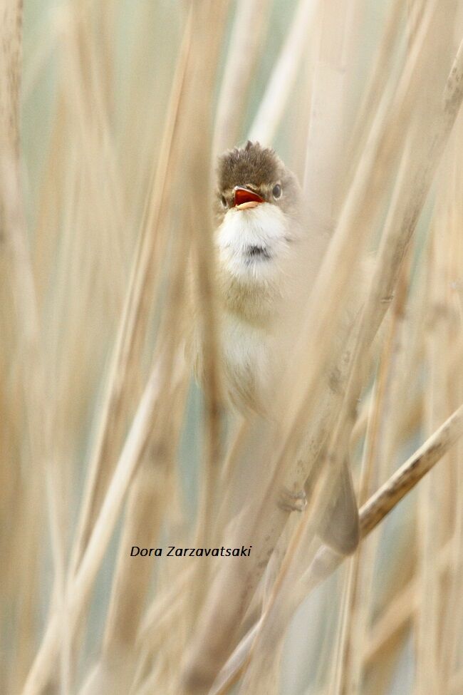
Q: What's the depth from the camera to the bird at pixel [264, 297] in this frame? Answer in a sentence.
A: The range from the camera to the bird at pixel [264, 297] is 27.2 centimetres.
